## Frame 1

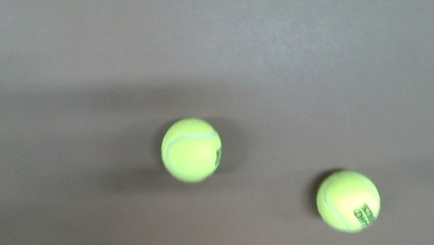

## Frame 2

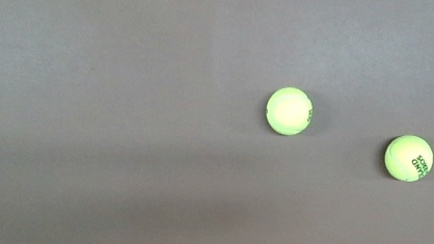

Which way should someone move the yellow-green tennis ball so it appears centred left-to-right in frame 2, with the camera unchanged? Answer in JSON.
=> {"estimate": "left"}
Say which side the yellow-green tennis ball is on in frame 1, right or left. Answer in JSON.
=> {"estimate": "right"}
